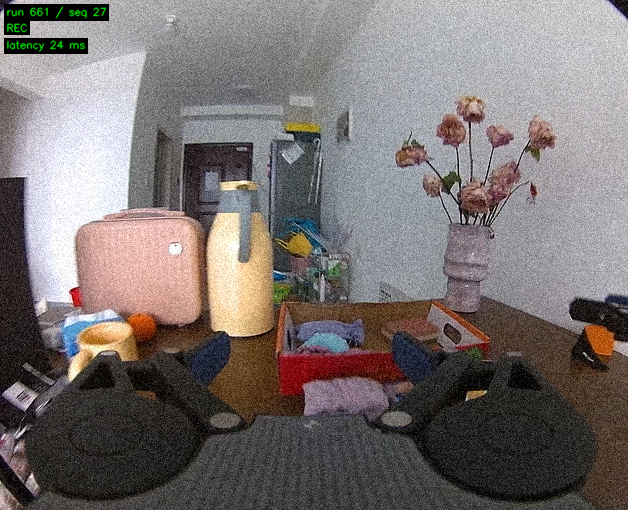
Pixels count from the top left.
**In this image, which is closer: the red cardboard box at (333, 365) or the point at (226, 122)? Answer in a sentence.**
Of the two, the red cardboard box at (333, 365) and the point at (226, 122), the one nearest the camera is the red cardboard box at (333, 365).

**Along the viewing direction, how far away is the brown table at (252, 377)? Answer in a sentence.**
The estimated depth of the brown table at (252, 377) from the camera is 43.0 centimeters.

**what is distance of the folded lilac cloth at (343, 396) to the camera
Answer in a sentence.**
The camera is separated from the folded lilac cloth at (343, 396) by 32.5 centimeters.

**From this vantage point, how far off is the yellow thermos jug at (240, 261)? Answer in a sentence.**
In this image, the depth of the yellow thermos jug at (240, 261) is roughly 53.7 centimeters.

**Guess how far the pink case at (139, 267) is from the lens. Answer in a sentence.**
Seen from the camera, the pink case at (139, 267) lies at a depth of 53.6 centimeters.

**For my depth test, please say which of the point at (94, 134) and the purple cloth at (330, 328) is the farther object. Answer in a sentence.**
Comparing how far the point at (94, 134) and the purple cloth at (330, 328) are from the camera, the farther is the point at (94, 134).

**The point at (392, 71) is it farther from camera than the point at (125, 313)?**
yes

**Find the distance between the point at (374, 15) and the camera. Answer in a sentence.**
From where the picture was taken, the point at (374, 15) is about 153.2 centimeters away.

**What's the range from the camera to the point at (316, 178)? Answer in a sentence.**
In camera coordinates, the point at (316, 178) has a depth of 319.2 centimeters.

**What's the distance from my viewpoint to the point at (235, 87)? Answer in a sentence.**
The distance from the camera to the point at (235, 87) is 341.3 centimeters.

